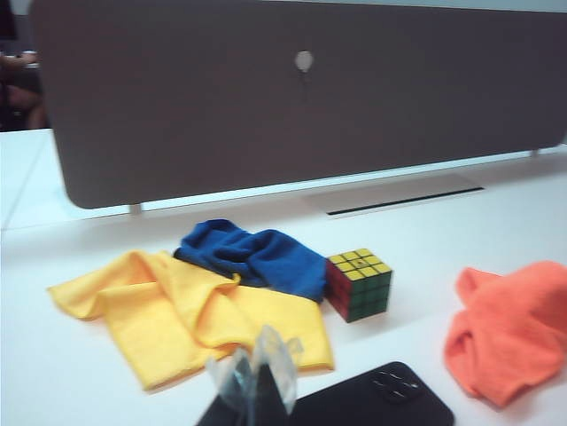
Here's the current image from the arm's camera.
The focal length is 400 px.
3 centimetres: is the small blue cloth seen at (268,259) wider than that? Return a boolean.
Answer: True
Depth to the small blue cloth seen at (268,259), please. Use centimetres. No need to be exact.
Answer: 54 centimetres.
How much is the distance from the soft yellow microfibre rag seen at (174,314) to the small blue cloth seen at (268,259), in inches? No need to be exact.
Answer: 6 inches.
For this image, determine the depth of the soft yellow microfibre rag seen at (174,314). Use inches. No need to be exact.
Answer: 18 inches.
